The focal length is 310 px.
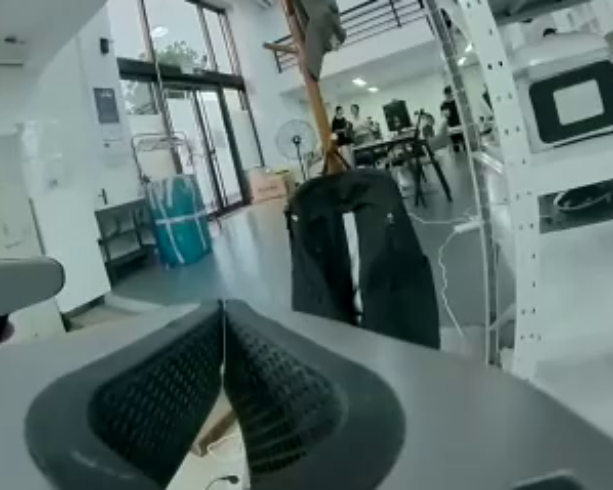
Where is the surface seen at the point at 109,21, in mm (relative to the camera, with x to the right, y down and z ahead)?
(-2444, -2780, 2695)

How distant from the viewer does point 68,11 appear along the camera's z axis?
1.494 metres

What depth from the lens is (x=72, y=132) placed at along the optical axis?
245.8 cm

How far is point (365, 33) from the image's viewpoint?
553.9 cm

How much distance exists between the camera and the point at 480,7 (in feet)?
1.493

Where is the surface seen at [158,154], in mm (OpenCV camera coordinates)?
(-1977, -1160, 3732)

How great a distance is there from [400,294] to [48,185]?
278.1cm

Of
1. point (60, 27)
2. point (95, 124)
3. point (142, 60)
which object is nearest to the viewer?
point (60, 27)

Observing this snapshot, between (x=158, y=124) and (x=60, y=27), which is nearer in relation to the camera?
(x=60, y=27)

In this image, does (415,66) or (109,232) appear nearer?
(109,232)

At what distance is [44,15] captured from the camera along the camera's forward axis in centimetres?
151.5

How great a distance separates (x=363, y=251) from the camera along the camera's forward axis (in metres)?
0.702

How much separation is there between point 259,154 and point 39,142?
4.548 meters

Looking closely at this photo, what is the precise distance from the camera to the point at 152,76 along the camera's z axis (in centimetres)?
360.7

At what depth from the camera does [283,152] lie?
5920mm

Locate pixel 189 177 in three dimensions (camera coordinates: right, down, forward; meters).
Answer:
(-1.193, -0.666, 2.990)

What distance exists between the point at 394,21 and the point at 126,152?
5641mm

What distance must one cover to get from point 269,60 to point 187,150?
132.09 inches

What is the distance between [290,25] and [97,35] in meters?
3.627

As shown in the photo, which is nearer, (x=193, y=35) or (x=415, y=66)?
(x=193, y=35)

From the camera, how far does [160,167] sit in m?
3.780

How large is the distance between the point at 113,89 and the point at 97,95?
0.881 feet

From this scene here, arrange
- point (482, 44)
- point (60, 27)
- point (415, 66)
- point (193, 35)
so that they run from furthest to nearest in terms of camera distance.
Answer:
point (415, 66), point (193, 35), point (60, 27), point (482, 44)
